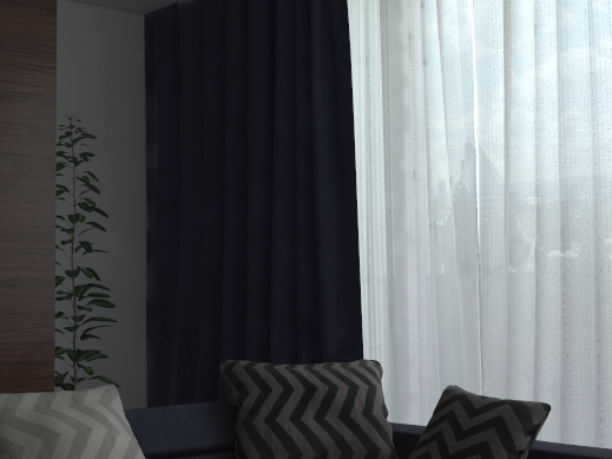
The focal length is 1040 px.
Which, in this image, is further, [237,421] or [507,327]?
[507,327]

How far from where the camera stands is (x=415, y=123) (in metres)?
4.45

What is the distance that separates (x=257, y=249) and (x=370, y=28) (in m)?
1.18

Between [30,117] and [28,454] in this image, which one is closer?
[28,454]

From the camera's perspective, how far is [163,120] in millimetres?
5635

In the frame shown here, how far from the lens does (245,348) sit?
5.18 m

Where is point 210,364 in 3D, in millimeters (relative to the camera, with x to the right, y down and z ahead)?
(-489, 686, 5309)

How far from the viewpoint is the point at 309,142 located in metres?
4.88

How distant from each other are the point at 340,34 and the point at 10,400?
8.10 feet

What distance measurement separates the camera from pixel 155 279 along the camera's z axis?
5.66 metres

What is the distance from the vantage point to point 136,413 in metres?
3.36

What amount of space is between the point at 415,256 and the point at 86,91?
216 cm

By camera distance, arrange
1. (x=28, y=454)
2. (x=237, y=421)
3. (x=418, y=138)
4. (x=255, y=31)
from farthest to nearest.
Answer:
1. (x=255, y=31)
2. (x=418, y=138)
3. (x=237, y=421)
4. (x=28, y=454)

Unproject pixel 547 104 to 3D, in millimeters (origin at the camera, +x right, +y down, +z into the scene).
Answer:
(910, -474, 4023)

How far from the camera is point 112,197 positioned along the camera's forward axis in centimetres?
563

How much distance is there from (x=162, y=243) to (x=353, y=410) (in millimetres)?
2356

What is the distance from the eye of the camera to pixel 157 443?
334 cm

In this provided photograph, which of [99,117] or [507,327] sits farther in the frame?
[99,117]

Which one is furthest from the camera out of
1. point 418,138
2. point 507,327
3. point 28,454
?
point 418,138

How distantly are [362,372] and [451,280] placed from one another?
811mm

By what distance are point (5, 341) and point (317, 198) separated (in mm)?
1539

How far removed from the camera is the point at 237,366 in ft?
11.9

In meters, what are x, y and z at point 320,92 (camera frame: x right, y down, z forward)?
(0.06, -0.63, 4.77)
